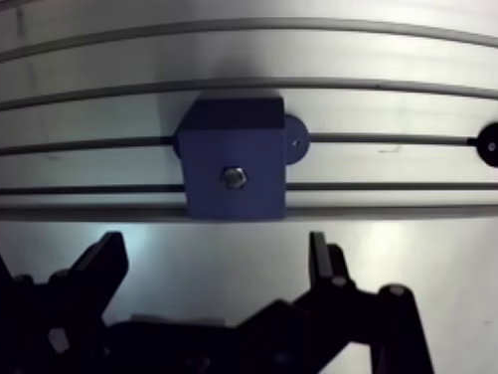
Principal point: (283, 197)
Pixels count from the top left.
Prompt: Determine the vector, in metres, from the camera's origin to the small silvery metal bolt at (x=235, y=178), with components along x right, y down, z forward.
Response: (-0.034, -0.013, 0.271)

